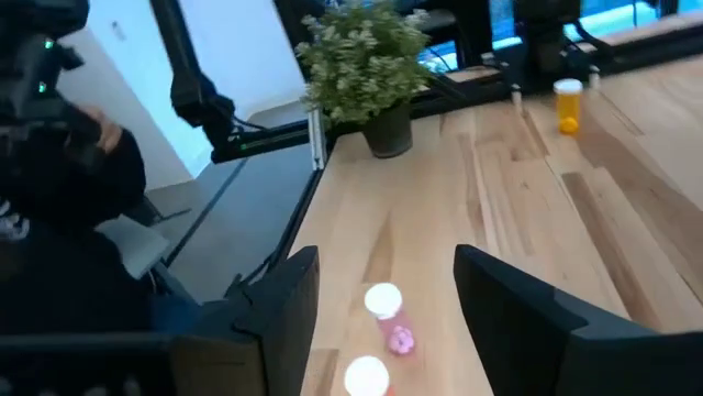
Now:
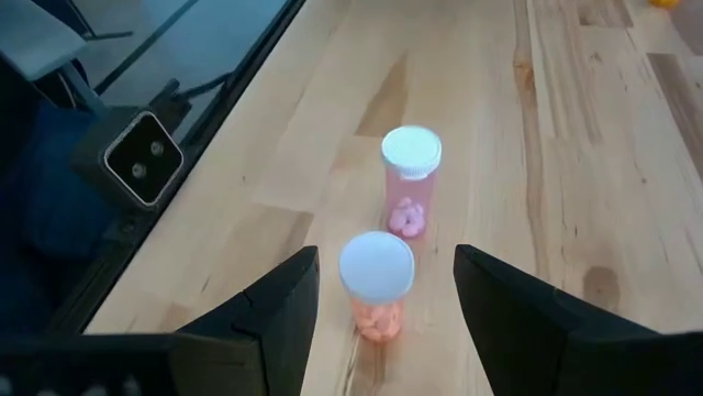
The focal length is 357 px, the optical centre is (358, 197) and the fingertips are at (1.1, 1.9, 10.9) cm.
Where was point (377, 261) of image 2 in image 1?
[367, 375]
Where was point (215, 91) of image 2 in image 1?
[264, 270]
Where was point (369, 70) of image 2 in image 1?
[367, 230]
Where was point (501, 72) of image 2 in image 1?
[457, 211]
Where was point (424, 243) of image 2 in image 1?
[416, 357]
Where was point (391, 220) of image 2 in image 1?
[390, 344]
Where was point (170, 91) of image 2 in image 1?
[237, 282]
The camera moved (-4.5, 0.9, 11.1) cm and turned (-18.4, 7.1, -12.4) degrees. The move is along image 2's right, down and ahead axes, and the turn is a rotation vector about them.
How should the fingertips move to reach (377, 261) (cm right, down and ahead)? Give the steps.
Same point in image 1: (367, 375)
Lens distortion: small
Without the rotation = (367, 375) rotated by (18.4, -7.1, 12.4) degrees = (300, 243)
Parallax in x = 300 - 377 = -77 px
Pixels from centre = 300 - 358 = -58 px
Depth = (focal length * move right - pixels from centre * move ahead) / parallax = (357 * (-4.5) - (-58) * 11.1) / (-77) = (-1606.5 - (-643.8)) / (-77) = -962.7 / (-77) = 12.5 cm
Right of the camera = (x - centre x) * depth / focal length = (377 - 358) * 12.5 / 357 = 0.7 cm
Down from the camera = (y - centre y) * depth / focal length = (261 - 197) * 12.5 / 357 = 2.2 cm
Offset = (right, down, depth) - fingertips = (0.7, 2.2, 12.5) - (1.1, 1.9, 10.9) = (-0.4, 0.3, 1.6) cm
Would the fingertips close on that exact spot? maybe
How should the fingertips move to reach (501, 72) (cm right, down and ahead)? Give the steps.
Same point in image 1: (457, 211)
Lens distortion: small
Without the rotation = (457, 211) rotated by (18.4, -7.1, 12.4) degrees = (420, 112)
Parallax in x = 420 - 501 = -81 px
Pixels from centre = 420 - 358 = 62 px
Depth = (focal length * move right - pixels from centre * move ahead) / parallax = (357 * (-4.5) - 62 * 11.1) / (-81) = (-1606.5 - 688.2) / (-81) = -2294.7 / (-81) = 28.3 cm
Right of the camera ≈ 11.5 cm
Down from the camera ≈ -10.1 cm
Offset = (right, down, depth) - fingertips = (11.5, -10.1, 28.3) - (1.1, 1.9, 10.9) = (10.4, -12.0, 17.4) cm
Would the fingertips close on that exact spot? no
